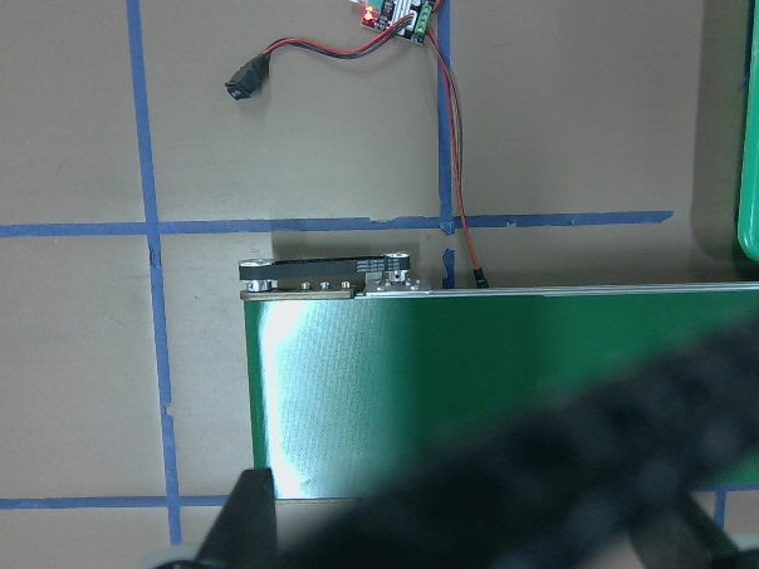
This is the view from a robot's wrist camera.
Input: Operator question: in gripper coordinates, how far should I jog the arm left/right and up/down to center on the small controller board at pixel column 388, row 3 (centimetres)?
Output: left 2.5 centimetres and up 22.8 centimetres
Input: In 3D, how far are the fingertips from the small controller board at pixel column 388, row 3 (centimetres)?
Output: 38.9 centimetres
